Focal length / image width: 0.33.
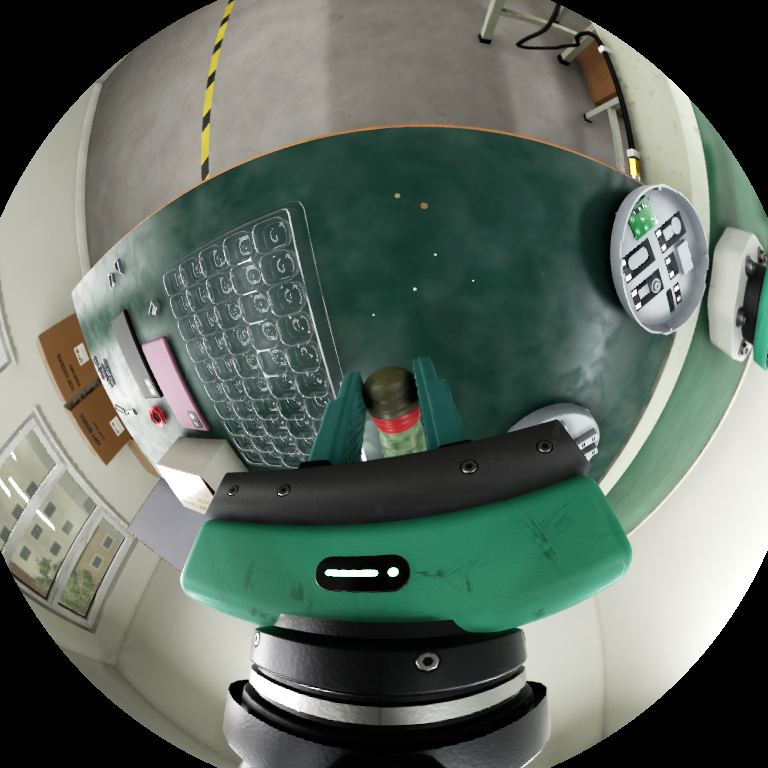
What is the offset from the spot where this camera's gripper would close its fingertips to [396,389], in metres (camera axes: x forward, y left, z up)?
(-0.021, -0.003, -0.006)

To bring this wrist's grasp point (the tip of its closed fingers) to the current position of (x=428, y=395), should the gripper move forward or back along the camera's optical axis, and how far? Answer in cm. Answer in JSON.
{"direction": "back", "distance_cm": 4.4}

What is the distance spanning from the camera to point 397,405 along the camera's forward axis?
0.438ft

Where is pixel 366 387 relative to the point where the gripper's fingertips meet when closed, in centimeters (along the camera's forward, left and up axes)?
(-1.4, 1.3, -0.5)

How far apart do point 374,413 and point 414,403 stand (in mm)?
23

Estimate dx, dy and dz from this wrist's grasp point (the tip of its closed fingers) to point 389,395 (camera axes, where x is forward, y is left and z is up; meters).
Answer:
(-0.022, 0.000, -0.009)

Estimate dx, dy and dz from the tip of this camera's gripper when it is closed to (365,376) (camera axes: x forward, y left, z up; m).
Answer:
(0.068, 0.020, 0.003)

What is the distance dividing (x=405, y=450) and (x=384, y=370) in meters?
0.052

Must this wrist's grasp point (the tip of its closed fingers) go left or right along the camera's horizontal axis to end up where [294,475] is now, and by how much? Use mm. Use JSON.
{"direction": "left", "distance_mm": 30}

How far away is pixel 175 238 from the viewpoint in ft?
0.531

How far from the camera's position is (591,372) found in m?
0.185

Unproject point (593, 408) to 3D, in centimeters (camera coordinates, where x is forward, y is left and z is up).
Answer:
(20.4, -22.5, -2.6)

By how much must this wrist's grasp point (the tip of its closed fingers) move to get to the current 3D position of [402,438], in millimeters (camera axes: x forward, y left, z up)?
(-2, -8, -36)

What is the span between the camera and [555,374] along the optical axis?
0.193m

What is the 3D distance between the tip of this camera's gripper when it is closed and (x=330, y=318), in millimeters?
80

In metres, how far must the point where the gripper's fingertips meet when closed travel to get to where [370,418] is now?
0.102

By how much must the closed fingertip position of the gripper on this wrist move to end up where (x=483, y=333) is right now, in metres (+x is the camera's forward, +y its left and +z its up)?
(0.033, -0.075, 0.037)

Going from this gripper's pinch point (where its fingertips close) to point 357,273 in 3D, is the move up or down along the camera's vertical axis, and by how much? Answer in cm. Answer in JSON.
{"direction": "up", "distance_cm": 7.9}

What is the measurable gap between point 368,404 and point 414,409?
0.085 ft

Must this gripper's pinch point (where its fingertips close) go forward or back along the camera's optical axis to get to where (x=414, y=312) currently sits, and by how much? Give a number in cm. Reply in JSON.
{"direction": "forward", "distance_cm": 3.2}
